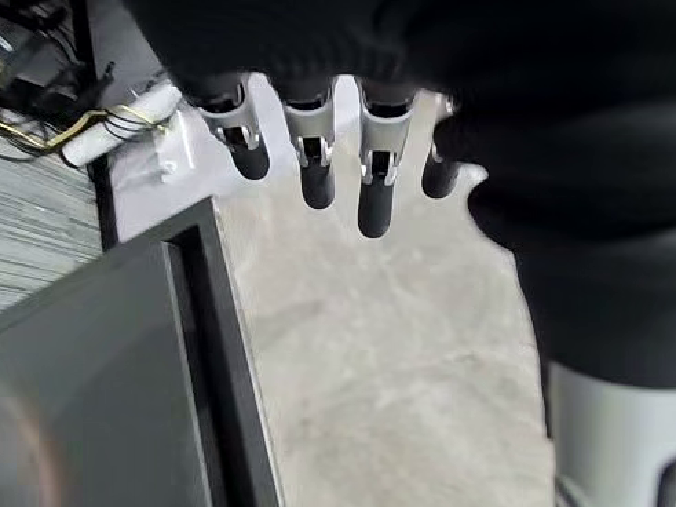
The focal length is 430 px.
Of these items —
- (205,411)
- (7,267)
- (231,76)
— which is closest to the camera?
(231,76)

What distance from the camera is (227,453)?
284mm

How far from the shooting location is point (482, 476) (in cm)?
23.2

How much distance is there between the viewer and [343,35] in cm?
6.1

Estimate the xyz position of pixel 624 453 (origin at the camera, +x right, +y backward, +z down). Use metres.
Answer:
(0.042, -0.060, 0.029)

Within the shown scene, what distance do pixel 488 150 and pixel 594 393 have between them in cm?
3.7

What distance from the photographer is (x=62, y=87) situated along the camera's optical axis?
971 millimetres

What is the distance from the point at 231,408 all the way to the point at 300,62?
0.267 metres

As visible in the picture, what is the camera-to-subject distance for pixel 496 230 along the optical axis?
6.2cm

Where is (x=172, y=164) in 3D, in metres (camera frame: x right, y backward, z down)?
(-0.369, -0.988, -0.197)

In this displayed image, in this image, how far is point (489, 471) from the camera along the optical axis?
0.760 ft

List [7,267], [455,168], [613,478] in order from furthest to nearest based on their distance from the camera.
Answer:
[7,267] > [455,168] > [613,478]

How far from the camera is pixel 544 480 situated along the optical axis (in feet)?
0.723

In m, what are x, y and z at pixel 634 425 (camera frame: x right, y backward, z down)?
(0.041, -0.058, 0.024)

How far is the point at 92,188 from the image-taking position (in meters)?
1.057

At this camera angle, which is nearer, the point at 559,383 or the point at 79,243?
the point at 559,383

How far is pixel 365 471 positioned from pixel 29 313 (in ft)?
1.053

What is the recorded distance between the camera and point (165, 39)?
73mm

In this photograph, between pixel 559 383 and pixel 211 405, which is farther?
pixel 211 405

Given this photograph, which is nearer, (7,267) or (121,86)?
(7,267)

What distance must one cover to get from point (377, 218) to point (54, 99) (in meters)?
1.065

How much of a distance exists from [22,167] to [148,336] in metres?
0.810

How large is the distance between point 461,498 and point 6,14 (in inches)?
48.41
